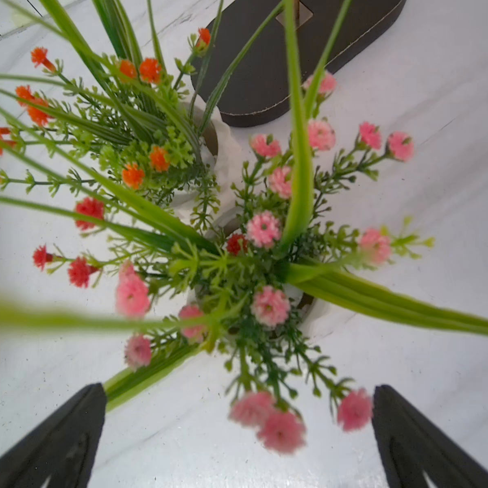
Q: Would the tool's pointing direction hit within 3.2 cm of the potted gypsophila near (265, 251)?
A: No
